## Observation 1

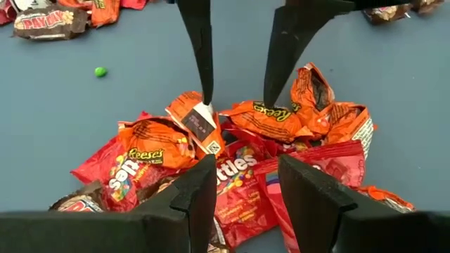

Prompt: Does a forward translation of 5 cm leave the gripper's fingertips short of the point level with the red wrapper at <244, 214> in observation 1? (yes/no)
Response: no

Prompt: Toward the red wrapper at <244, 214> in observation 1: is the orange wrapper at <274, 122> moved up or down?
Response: down

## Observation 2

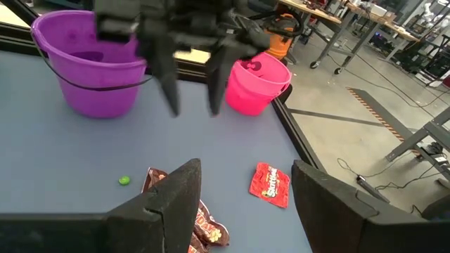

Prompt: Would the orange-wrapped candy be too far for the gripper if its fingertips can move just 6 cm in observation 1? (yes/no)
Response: yes

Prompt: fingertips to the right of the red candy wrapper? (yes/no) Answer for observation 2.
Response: no

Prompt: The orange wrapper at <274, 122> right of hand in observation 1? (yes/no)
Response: yes

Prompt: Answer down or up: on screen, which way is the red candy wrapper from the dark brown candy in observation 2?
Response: up

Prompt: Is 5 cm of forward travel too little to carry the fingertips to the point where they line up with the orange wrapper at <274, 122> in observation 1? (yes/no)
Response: yes

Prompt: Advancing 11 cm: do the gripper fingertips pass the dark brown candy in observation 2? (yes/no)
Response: no

